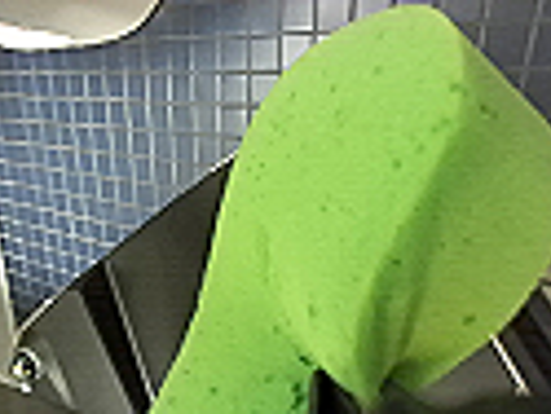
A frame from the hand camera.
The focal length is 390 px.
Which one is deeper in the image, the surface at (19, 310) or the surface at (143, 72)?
the surface at (19, 310)
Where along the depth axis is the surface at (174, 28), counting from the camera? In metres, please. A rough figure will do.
about 0.63 m
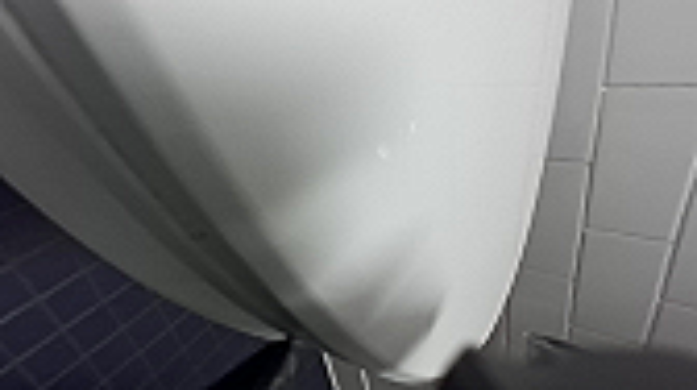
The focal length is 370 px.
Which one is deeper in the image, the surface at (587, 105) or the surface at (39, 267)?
the surface at (39, 267)
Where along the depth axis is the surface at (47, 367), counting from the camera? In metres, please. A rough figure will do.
about 0.45 m
